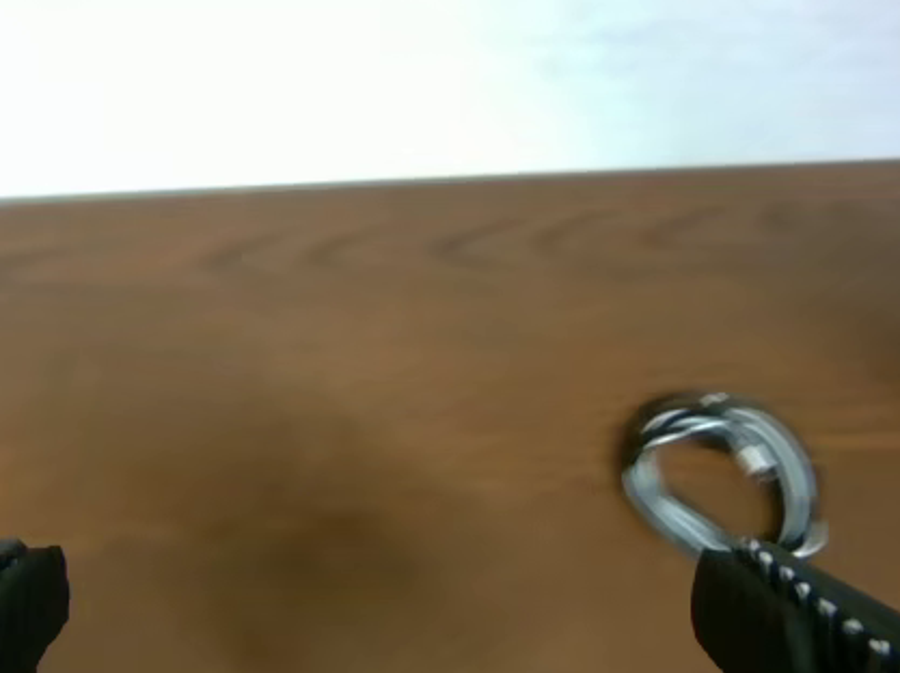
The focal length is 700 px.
**what's the side-to-side gap from the fingers to the wooden side board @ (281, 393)
Give it in inches. Return JSON. Count right as positive.**
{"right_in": -3.0}

**Project the fingertip-to-wooden side board vector onto the approach axis: how long is it, in inches? Return JSON.**
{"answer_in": 14.5}

